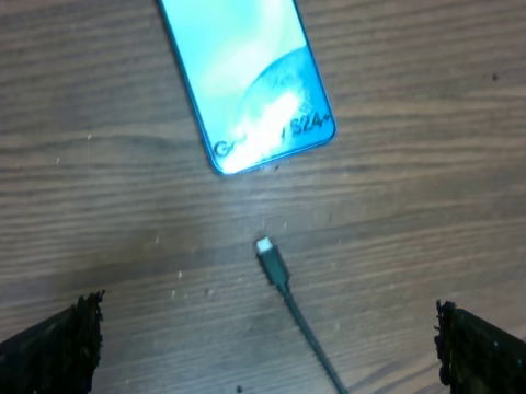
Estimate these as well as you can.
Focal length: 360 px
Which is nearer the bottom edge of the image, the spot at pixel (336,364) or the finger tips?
the spot at pixel (336,364)
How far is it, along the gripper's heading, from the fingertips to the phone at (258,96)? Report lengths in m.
0.133
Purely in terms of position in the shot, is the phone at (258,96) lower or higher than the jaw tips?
higher
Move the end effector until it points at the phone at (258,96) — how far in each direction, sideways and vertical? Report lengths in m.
0.008 to the left, 0.035 up
